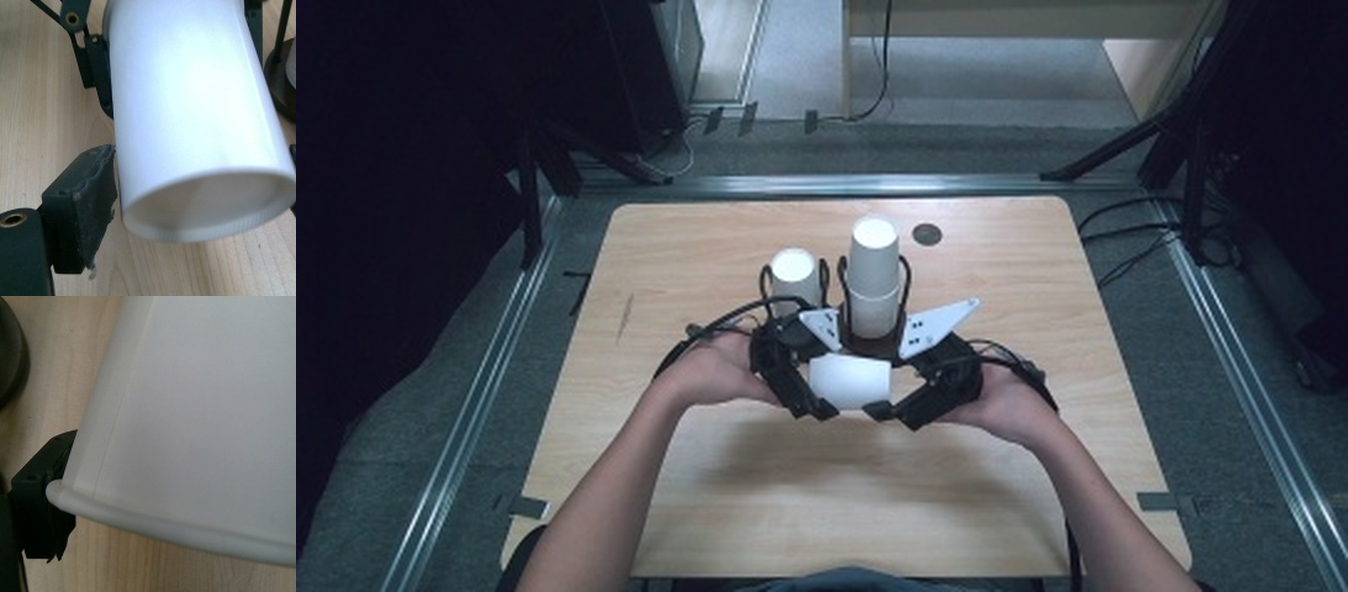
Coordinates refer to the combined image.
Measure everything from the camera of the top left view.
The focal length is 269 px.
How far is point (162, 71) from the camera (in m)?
0.09
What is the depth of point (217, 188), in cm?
7.2
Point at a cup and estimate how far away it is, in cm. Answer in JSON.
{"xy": [197, 134], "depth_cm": 6.9}
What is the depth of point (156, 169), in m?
0.08
